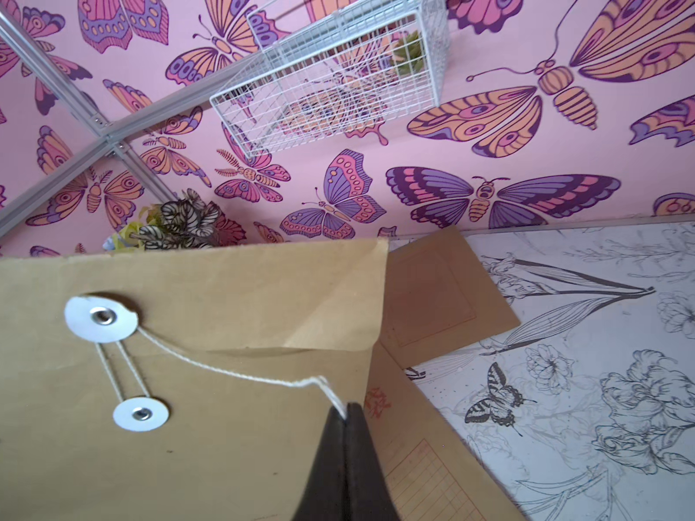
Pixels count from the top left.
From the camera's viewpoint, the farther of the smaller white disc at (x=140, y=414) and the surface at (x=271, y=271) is the smaller white disc at (x=140, y=414).
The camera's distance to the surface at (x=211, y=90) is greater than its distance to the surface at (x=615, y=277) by 7 cm.
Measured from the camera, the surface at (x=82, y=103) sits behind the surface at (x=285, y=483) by 45 cm.
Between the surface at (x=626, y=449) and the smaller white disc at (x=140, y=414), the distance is 47 cm.
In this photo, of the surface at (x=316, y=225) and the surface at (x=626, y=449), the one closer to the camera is the surface at (x=626, y=449).
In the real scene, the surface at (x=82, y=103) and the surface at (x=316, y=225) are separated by 58 cm, point to point.
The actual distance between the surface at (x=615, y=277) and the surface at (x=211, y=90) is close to 72 cm.
